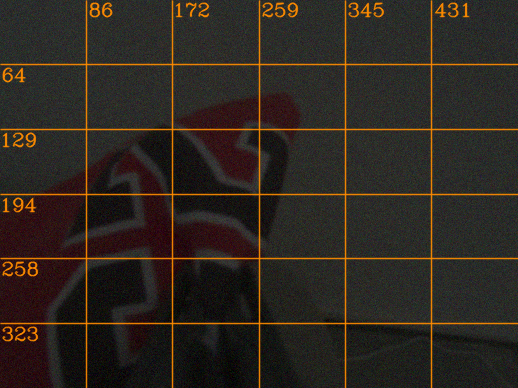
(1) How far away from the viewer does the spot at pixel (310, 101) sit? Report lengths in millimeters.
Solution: Maybe 404mm.
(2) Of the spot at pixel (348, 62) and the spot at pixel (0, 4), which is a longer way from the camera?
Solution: The spot at pixel (348, 62).
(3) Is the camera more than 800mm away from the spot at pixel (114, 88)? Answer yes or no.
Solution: no
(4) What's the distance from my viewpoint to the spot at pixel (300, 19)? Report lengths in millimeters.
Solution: It's about 342mm away.
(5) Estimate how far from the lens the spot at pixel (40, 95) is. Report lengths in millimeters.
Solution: The depth is 355mm.
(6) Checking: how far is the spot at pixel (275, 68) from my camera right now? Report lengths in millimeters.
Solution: Close to 372mm.
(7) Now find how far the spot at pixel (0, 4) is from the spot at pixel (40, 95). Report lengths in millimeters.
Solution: They're about 84mm apart.
